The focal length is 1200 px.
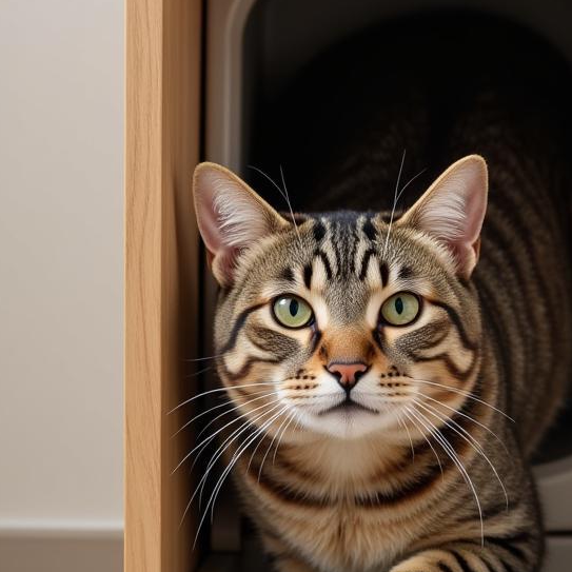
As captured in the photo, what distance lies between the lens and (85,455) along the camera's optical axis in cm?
173

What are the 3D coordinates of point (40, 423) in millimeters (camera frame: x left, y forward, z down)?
(353, 1741, 199)

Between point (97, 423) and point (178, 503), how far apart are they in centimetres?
67

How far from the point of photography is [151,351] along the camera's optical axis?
993 mm

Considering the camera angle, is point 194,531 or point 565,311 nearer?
point 194,531

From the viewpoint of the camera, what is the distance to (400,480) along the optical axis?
3.61ft

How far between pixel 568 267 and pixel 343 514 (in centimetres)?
57

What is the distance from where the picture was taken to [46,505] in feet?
5.69

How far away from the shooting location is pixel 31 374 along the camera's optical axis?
1.74m

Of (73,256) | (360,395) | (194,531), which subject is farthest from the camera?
(73,256)

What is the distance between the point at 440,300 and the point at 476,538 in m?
0.23

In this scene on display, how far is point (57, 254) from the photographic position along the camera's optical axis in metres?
1.74

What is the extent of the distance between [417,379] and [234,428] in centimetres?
22

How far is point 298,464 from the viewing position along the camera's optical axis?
1.11 meters

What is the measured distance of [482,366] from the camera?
46.1 inches

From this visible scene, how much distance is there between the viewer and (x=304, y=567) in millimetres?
1179

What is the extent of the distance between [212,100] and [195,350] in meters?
0.25

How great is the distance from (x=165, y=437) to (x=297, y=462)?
0.15 m

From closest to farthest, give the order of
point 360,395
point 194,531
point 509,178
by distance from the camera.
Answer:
point 360,395
point 194,531
point 509,178

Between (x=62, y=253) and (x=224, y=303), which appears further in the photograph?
(x=62, y=253)

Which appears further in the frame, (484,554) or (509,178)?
(509,178)

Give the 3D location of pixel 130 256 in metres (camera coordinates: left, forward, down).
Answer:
(0.13, 1.00, -0.02)

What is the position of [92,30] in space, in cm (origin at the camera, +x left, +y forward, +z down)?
(27, 172, -36)
